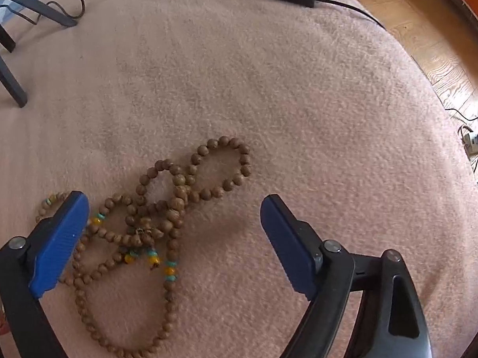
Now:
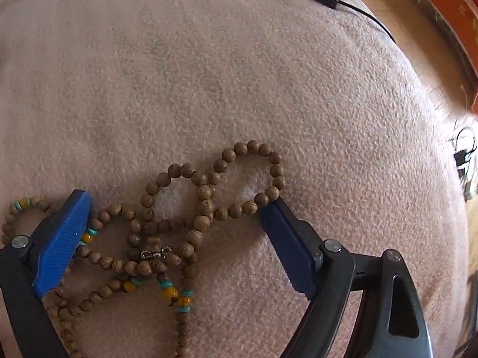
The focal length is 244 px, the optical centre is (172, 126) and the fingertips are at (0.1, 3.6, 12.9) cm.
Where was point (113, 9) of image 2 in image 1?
[116, 41]
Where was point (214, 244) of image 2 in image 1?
[194, 223]
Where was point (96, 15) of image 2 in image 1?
[103, 47]
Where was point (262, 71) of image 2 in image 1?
[235, 78]
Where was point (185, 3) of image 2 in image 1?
[173, 28]
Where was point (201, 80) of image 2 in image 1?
[184, 92]
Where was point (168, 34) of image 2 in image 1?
[159, 58]
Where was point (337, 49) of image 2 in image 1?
[309, 46]
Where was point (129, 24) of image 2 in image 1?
[129, 53]
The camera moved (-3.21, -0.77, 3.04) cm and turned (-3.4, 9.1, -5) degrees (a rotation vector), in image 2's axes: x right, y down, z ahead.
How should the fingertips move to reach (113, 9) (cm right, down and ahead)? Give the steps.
In image 1: (116, 41)
Lens distortion: too large to triangulate
Depth ≈ 16.8 cm
Right of the camera ≈ -4.5 cm
Down from the camera ≈ -9.0 cm
From the fingertips = (right, down, depth) - fingertips = (-4.5, -9.0, 16.8) - (0.1, 3.6, 12.9) = (-4.6, -12.6, 3.9) cm
Would closing now pinch that exact spot? no
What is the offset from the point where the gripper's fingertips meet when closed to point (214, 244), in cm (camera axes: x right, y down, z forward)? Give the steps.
In image 1: (194, 223)
Lens distortion: large, but it mostly cancels out here
With the camera's turn undone = (194, 223) rotated by (3.4, -9.1, 5) degrees = (147, 207)
Shift in x = 147 - 214 = -67 px
Pixels from centre = 147 - 172 = -25 px
Depth = (focal length * move right - pixels from centre * move ahead) / shift = (244 * (-3.21) - (-25) * 3.04) / (-67) = (-783.24 - (-76)) / (-67) = -707.24 / (-67) = 10.6 cm
Right of the camera ≈ 2.0 cm
Down from the camera ≈ 5.6 cm
From the fingertips = (right, down, depth) - fingertips = (2.0, 5.6, 10.6) - (0.1, 3.6, 12.9) = (1.9, 2.0, -2.3) cm
Would closing now pinch that exact spot? maybe
